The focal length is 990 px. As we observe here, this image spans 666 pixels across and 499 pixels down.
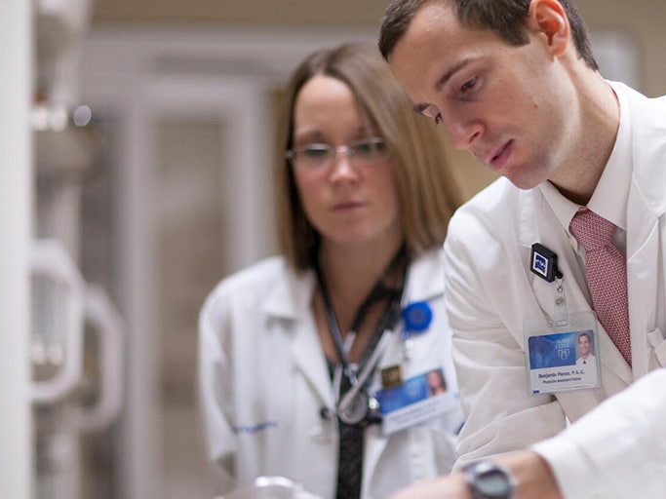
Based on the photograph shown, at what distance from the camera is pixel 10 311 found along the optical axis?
5.10 ft

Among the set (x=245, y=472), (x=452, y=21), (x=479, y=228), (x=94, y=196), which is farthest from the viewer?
(x=94, y=196)

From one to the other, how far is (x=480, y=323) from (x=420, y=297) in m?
0.50

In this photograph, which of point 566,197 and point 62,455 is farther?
point 62,455

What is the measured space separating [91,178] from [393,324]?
1382 mm

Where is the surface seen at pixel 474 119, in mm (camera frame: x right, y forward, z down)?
(169, 1174, -156)

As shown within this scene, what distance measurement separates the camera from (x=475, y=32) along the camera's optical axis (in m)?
1.15

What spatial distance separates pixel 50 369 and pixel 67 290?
17cm

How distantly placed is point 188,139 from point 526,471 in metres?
3.59

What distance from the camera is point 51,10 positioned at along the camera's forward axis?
1.79 metres

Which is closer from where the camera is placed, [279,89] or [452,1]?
[452,1]

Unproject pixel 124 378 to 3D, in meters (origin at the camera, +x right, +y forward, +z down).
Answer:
(-0.79, 3.82, 0.49)

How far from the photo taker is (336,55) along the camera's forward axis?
6.40 ft

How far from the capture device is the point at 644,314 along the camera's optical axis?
3.84ft

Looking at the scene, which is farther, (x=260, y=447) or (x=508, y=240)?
(x=260, y=447)

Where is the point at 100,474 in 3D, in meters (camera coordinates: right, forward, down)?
(-0.90, 3.91, 0.87)

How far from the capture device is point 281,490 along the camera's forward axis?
127 centimetres

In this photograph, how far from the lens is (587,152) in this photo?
1.23 meters

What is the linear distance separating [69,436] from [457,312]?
131cm

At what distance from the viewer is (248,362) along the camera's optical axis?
6.43 ft

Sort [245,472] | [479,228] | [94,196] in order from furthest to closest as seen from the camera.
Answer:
[94,196]
[245,472]
[479,228]

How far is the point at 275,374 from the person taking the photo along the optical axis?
1.92 meters

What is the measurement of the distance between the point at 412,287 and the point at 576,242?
25.0 inches
